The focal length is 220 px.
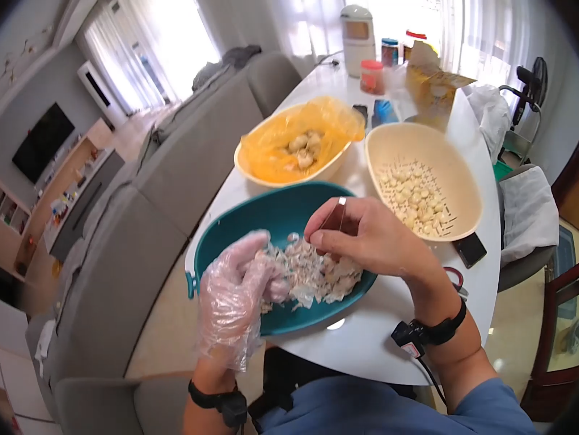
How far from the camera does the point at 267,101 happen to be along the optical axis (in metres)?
0.99

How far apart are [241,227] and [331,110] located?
29.5cm

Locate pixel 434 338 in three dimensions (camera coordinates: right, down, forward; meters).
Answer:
(0.207, 0.167, 0.230)

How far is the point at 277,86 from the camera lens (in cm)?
102.3

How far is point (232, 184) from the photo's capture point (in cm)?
59.6

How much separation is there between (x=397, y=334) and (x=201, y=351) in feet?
0.84

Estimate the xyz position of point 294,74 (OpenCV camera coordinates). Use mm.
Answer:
(36, -836, 1116)

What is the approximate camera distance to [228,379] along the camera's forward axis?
0.23 meters

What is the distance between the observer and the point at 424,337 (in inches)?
9.44

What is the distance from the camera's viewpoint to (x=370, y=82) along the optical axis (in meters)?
0.71

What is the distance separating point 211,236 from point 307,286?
0.671ft

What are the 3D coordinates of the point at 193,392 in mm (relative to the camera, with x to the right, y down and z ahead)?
(-126, 235, 211)

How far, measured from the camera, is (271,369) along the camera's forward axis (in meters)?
0.56

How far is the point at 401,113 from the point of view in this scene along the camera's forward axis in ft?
1.70

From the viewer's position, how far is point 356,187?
0.52 metres

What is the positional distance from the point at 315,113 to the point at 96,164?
238.6 centimetres

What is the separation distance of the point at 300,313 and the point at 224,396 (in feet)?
0.66

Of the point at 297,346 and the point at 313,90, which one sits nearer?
the point at 297,346

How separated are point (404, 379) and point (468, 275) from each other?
0.801 ft
